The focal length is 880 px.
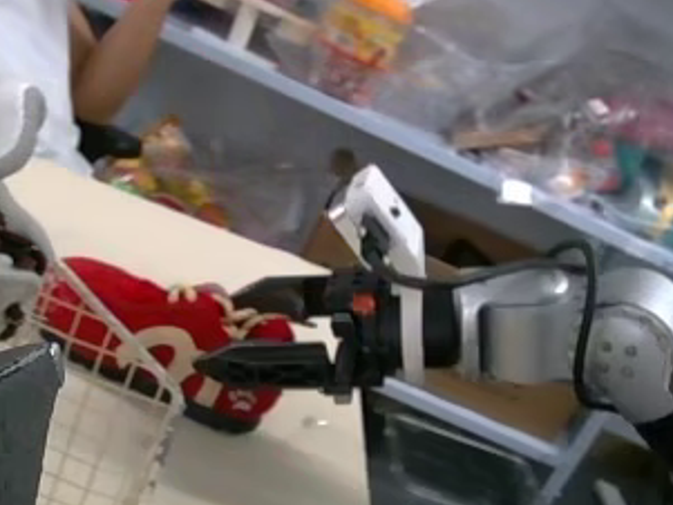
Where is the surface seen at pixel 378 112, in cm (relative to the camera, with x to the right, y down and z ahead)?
(7.5, -25.3, 162.9)

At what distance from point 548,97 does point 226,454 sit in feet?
4.350

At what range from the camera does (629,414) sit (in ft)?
1.508

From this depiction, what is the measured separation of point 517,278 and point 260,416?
16.9 centimetres

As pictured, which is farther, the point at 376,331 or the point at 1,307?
the point at 376,331

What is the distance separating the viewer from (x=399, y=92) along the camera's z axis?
5.427 ft

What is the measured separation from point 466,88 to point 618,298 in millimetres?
1245

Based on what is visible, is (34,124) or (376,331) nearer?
(34,124)

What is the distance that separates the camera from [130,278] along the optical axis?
0.519 metres

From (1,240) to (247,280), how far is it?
1.497ft

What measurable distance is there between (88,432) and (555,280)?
0.257 meters

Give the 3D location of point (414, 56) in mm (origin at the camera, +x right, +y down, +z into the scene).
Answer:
(140, -353, 1631)

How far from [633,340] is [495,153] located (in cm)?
124.7

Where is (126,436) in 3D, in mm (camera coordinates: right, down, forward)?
(-113, 99, 462)

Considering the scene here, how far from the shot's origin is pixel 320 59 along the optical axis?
161.2 cm

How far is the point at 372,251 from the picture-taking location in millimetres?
485

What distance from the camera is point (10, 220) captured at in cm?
24.6

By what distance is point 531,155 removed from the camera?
1664mm

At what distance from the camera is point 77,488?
0.410 meters

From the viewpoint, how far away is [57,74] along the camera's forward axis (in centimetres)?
113.5
